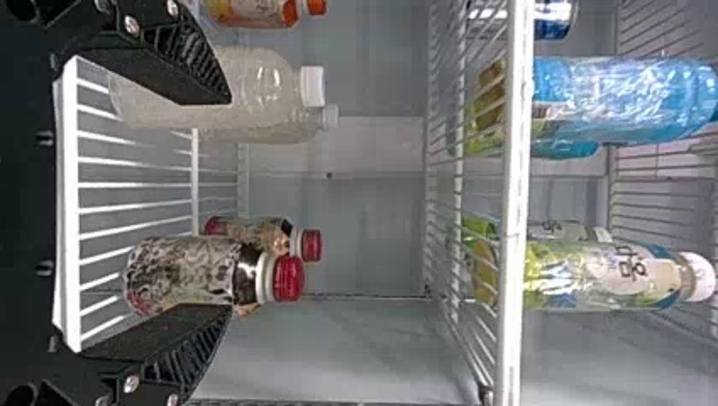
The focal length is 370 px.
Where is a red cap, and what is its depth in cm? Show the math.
Location: (288, 266)
Edges: (288, 256), (288, 300)
Size in pixels = 300 − 256 = 44 px
Actual size ≈ 3.5 cm
Distance from the camera = focal length × actual size ÷ size in pixels = 370 × 3.5 ÷ 44 = 29.4 cm
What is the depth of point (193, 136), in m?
0.393
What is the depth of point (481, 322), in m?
0.297
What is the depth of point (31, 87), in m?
0.081
